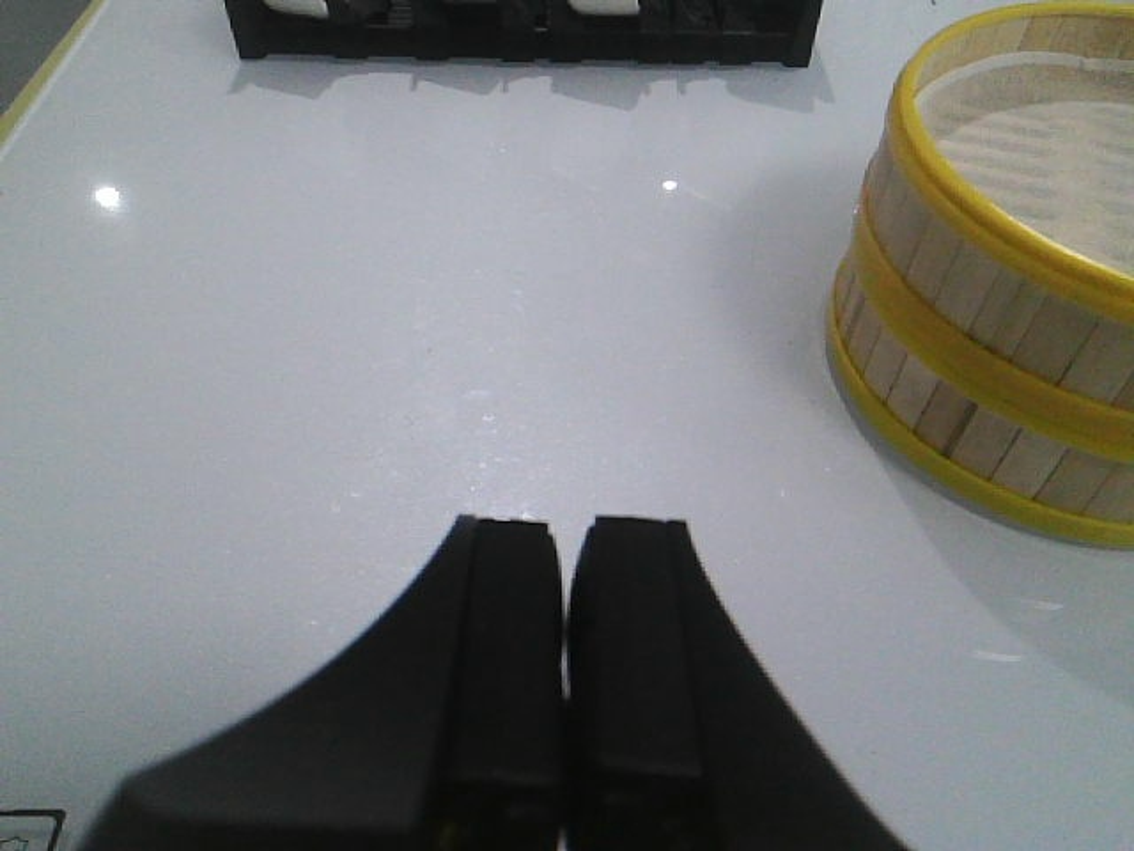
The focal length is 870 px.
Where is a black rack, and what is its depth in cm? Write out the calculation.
Pixel: (514, 31)
Endpoints: (233, 33), (814, 33)
Size in pixels = 814 - 233 = 581 px
Real size: about 40.0 cm
Distance = focal length * real size / size in pixels = 870 * 40.0 / 581 = 59.9 cm
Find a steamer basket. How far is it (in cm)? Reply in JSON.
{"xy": [982, 328], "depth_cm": 32.9}
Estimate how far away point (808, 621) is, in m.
0.341
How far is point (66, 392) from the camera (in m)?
0.412
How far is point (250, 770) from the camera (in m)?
0.065
